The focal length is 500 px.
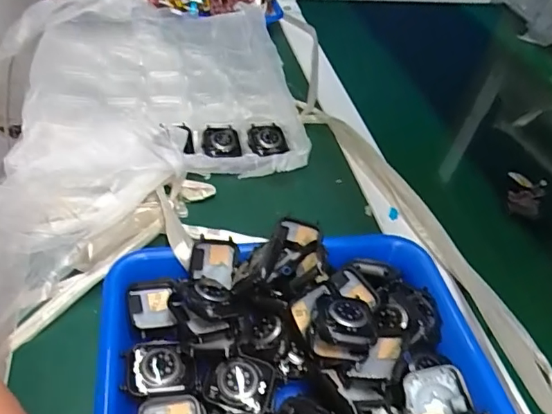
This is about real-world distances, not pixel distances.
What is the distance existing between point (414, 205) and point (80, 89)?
382mm

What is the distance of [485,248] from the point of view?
1121 millimetres

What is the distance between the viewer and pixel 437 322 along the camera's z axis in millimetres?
363

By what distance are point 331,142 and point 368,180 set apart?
2.57 inches

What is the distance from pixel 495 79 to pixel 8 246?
846 mm

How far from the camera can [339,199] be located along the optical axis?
0.484m

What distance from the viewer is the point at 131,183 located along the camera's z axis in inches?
16.63

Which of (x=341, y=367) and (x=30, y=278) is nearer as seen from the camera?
(x=341, y=367)

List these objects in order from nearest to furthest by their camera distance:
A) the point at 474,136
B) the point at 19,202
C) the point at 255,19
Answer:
the point at 19,202 → the point at 255,19 → the point at 474,136

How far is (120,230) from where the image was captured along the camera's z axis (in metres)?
0.387

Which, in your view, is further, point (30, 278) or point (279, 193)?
point (279, 193)

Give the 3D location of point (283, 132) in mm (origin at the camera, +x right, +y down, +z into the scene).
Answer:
(8, -77, 521)

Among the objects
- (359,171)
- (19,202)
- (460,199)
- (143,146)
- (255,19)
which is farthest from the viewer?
(460,199)

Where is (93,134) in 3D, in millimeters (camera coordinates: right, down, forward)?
(-180, -71, 483)

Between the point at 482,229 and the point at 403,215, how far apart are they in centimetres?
72.2

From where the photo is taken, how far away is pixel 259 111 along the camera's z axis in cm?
55.0

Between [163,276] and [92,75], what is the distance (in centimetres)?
31.3

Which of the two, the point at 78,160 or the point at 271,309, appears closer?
the point at 271,309

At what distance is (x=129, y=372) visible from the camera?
309 mm

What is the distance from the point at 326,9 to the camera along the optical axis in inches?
33.27

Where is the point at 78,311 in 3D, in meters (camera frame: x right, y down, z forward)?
(-0.141, 0.074, 0.349)

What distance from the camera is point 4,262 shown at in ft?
1.250

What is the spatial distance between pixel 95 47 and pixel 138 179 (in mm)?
303
